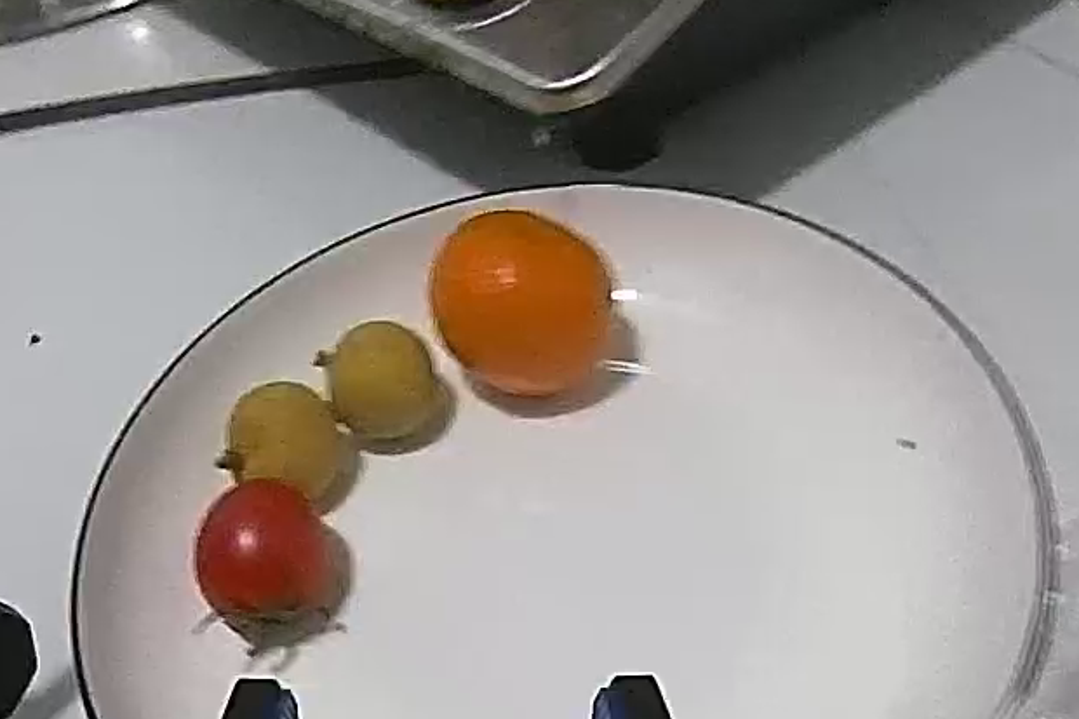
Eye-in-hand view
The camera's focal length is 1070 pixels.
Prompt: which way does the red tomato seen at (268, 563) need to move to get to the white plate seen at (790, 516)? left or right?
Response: right

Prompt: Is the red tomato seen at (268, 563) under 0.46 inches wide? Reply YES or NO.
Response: NO

